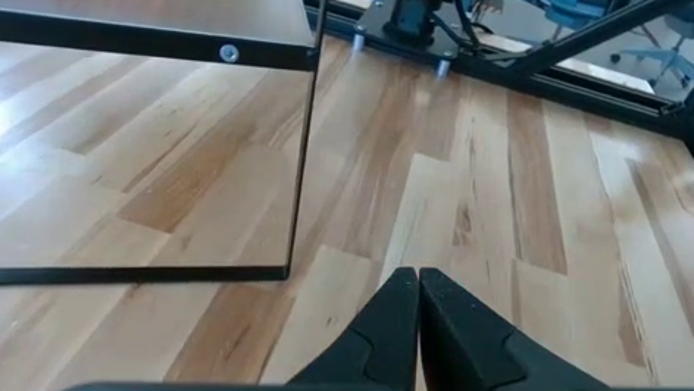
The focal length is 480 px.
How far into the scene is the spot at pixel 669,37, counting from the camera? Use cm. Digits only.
326.2
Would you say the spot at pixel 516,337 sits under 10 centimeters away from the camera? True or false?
True
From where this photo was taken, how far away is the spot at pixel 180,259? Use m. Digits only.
0.291
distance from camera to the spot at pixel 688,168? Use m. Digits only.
0.502
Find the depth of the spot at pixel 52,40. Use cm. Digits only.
18.2
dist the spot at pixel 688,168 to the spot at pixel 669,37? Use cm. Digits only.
354.7
